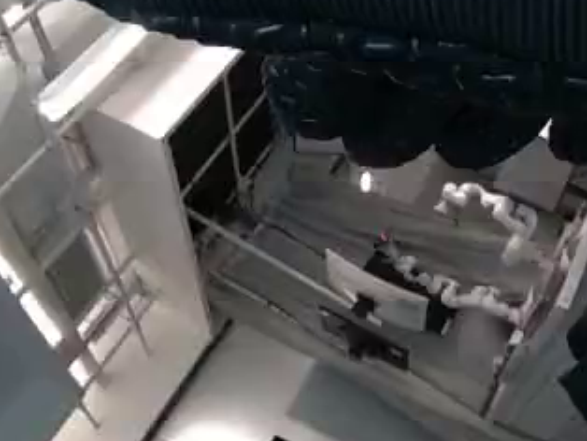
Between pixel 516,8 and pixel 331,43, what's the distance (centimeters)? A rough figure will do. About 2 cm apart.
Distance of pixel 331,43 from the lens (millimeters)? Roughly 76 mm from the viewpoint.
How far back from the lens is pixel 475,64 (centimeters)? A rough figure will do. 7 cm, roughly.
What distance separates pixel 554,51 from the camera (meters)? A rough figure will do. I'd estimate 0.06 m.
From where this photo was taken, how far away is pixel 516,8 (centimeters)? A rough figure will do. Maybe 6 cm.
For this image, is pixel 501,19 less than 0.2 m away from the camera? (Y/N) Y
